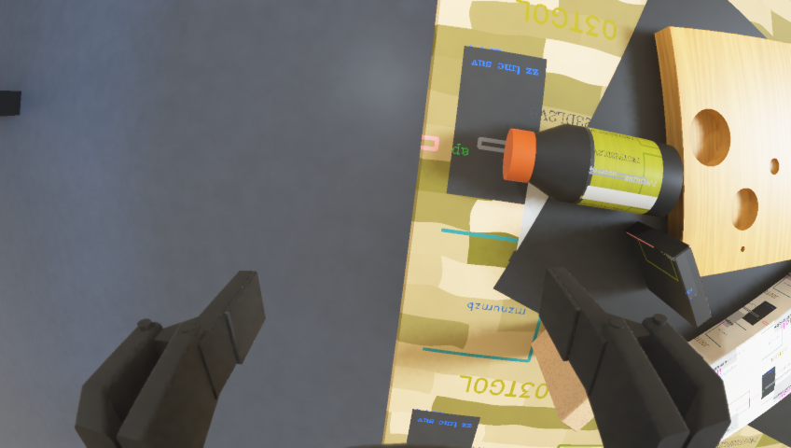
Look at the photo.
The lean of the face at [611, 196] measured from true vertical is 52°.
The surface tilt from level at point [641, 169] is 10°.
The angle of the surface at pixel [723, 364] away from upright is 89°.
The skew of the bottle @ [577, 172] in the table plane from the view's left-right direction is 6°.
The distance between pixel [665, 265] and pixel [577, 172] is 77 mm.
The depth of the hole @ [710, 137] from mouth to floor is 15 mm.
